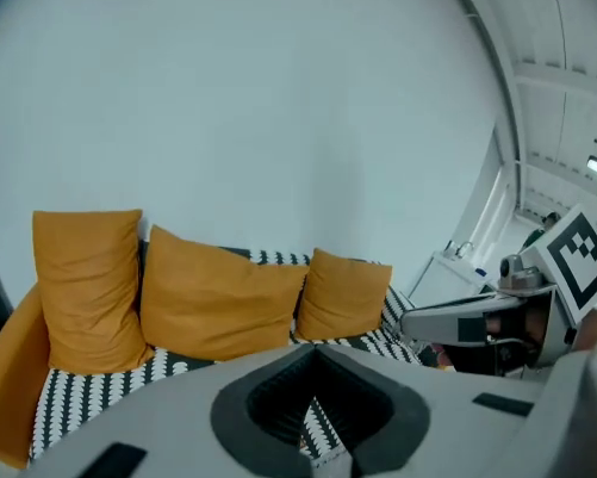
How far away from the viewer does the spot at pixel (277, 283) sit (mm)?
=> It's about 530 mm away.
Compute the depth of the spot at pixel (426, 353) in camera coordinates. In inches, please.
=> About 26.4 in.
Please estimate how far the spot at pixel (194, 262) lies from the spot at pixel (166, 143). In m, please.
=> That's roughly 0.372 m.
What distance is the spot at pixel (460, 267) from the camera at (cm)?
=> About 122.2 cm from the camera.
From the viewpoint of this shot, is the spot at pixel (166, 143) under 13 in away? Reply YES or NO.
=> NO.
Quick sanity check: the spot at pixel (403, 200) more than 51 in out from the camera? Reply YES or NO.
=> NO.
